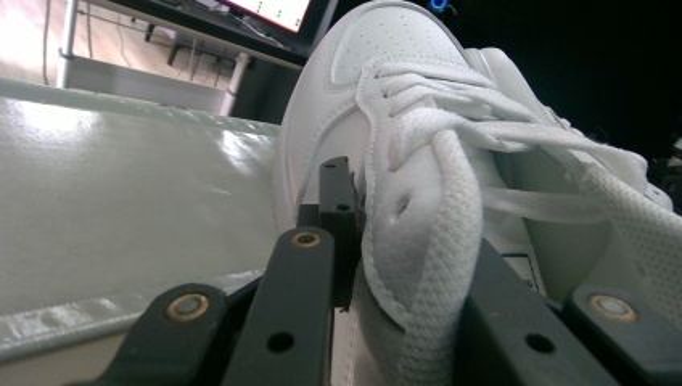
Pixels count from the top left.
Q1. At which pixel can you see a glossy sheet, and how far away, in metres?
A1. (121, 161), 0.268 metres

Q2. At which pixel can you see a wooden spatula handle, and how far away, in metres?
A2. Not in frame

